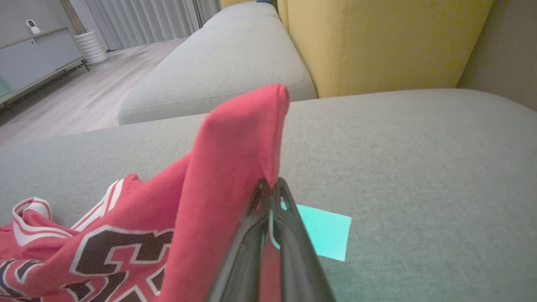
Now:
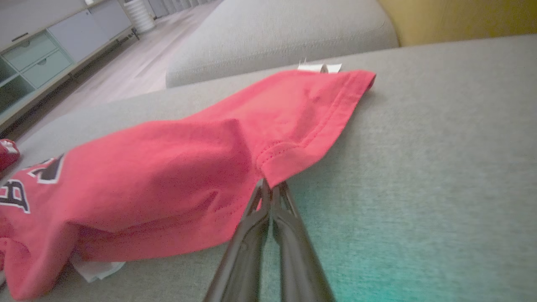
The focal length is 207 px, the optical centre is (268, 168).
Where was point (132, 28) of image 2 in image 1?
[82, 60]
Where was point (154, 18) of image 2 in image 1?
[107, 51]
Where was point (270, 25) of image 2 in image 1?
[216, 75]
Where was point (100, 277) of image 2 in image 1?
hidden
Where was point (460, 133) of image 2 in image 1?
[318, 159]
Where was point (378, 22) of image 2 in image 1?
[299, 77]
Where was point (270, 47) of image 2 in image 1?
[215, 93]
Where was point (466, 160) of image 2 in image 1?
[317, 175]
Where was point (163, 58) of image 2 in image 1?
[115, 91]
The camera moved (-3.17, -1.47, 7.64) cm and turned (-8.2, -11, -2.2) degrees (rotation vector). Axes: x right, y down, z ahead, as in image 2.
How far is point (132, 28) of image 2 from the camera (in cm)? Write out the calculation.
In image 1: (82, 60)
Lens distortion: too large to triangulate
Estimated depth ≈ 250.4 cm
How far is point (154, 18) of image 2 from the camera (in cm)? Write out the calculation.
In image 1: (107, 51)
Lens distortion: too large to triangulate
Estimated depth ≈ 328.6 cm
